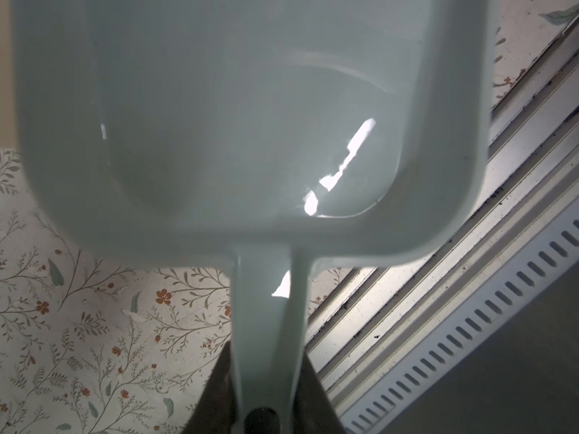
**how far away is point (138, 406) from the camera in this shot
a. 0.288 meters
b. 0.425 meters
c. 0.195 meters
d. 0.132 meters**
a.

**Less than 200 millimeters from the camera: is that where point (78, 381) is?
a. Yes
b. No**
b.

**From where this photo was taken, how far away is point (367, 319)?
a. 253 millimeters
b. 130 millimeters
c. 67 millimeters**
a.

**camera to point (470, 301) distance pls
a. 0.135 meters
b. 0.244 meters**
b.

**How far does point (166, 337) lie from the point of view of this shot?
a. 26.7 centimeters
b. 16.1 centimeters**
a.

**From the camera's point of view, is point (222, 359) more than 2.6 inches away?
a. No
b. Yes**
b.

